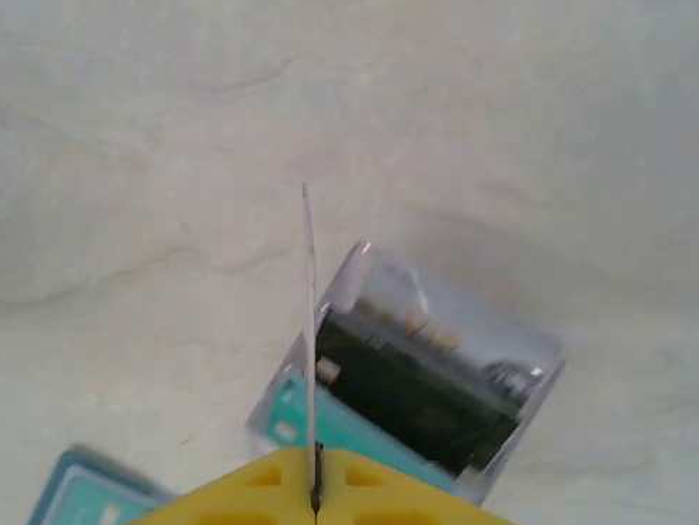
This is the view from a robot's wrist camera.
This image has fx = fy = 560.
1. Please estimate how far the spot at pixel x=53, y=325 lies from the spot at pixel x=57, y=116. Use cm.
It comes to 16.1 cm.
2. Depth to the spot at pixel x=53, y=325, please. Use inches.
Roughly 13.2 in from the viewpoint.
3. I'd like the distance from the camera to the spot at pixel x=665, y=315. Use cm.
Somewhere near 29.3 cm.
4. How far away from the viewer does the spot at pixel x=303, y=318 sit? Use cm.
It's roughly 31.6 cm from the lens.
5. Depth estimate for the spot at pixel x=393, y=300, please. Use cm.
The depth is 25.1 cm.
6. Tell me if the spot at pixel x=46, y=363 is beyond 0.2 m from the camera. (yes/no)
Yes
